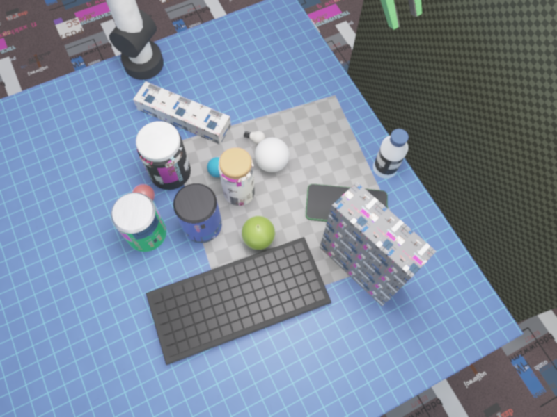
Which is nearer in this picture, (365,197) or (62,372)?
(365,197)

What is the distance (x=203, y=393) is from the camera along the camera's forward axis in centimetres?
83.7

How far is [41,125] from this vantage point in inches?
40.46

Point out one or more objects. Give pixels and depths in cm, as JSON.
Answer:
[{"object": "keyboard", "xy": [236, 299], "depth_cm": 87.9}, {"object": "can", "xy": [198, 213], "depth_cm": 84.1}, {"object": "bottle", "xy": [391, 154], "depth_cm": 91.5}]

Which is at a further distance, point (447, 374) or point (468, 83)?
point (468, 83)

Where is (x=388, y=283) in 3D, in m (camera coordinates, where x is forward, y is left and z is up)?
(0.794, -0.173, -0.118)

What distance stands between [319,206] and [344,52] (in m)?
1.099

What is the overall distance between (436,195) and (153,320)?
0.914 metres

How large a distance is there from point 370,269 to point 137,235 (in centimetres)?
38.9

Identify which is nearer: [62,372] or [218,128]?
[62,372]

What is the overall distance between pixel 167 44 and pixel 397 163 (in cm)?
57.0

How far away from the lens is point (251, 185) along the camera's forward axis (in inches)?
35.91

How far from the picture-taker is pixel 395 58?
1.332 metres

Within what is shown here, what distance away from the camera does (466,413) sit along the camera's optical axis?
1407 mm

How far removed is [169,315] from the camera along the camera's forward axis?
867 millimetres

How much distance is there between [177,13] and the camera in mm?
1936

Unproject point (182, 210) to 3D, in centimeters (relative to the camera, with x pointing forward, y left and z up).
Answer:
(84.2, 16.0, -0.3)

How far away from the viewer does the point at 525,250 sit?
46.13 inches
